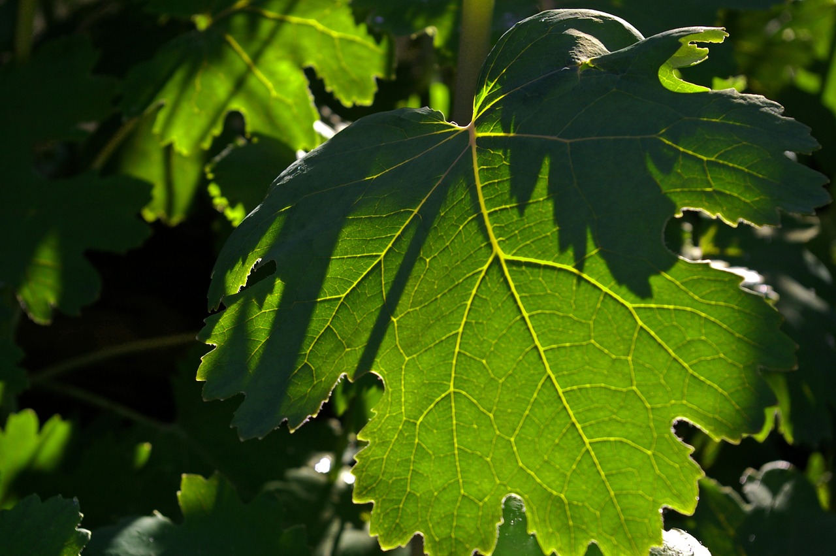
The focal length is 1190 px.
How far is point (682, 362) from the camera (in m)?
0.24
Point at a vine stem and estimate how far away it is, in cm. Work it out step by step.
Position in the image: (111, 353)
Edges: (29, 379), (194, 334)
Span in pixels = √((194 - 29)² + (379 - 334)²) = 171 px
Real span ≈ 5.7 cm
Distance = focal length · real span / span in pixels = 1190 · 5.7 / 171 = 39.7 cm
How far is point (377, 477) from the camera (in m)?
0.25
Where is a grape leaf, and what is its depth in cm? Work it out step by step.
Position in the image: (160, 170)
Edges: (131, 129), (187, 214)
Span in pixels = √((187 - 131)² + (214 - 129)²) = 102 px
Real span ≈ 3.3 cm
Distance = focal length · real span / span in pixels = 1190 · 3.3 / 102 = 38.5 cm
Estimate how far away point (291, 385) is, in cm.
25.1
